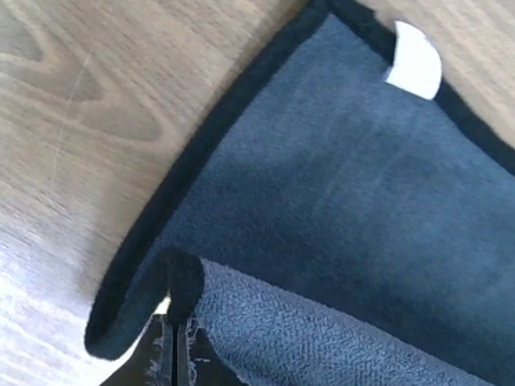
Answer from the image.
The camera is 20cm above the table.
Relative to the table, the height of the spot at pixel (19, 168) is 0cm.
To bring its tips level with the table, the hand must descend 7cm.
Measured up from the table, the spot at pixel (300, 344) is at 5cm.
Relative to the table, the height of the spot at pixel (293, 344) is 5cm.
